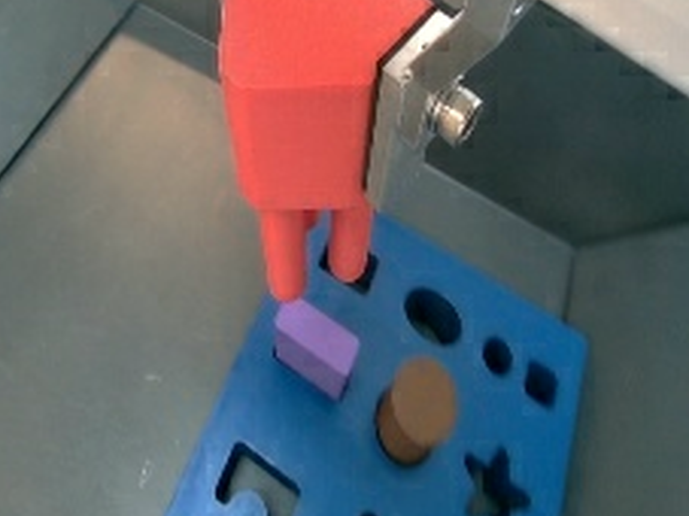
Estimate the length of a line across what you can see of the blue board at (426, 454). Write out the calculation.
Actual span ≈ 23.0 cm
Edge pixels: (234, 365), (556, 514)
Span in pixels = √((556 - 234)² + (514 - 365)²) = 355 px
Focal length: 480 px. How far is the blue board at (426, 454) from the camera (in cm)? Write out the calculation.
Distance = focal length × actual span / span in pixels = 480 × 23.0 / 355 = 31.1 cm
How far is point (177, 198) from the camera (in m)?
0.454
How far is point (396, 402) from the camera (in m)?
0.288
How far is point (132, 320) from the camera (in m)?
0.406
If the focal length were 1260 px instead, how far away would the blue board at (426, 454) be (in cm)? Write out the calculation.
Distance = focal length × actual span / span in pixels = 1260 × 23.0 / 355 = 81.6 cm
